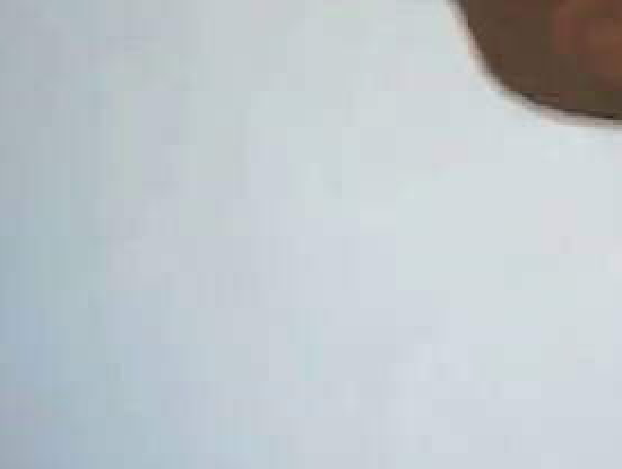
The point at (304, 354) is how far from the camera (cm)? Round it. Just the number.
32
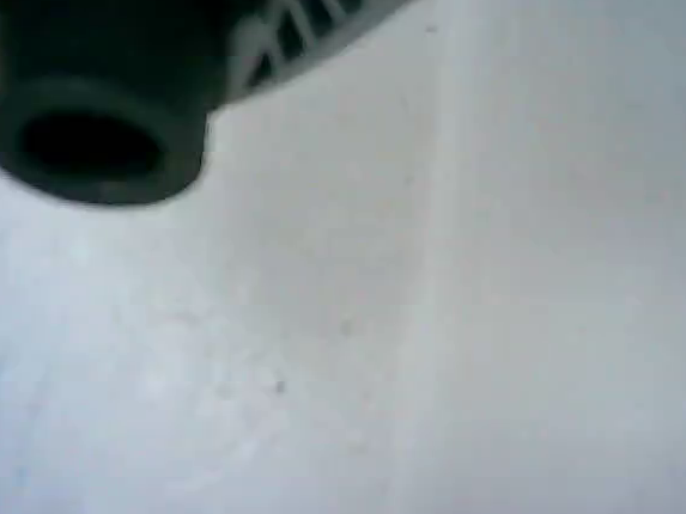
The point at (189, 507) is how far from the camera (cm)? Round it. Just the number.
22
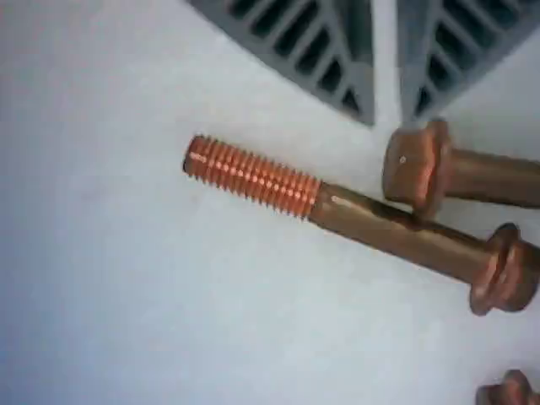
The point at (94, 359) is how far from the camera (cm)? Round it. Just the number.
16
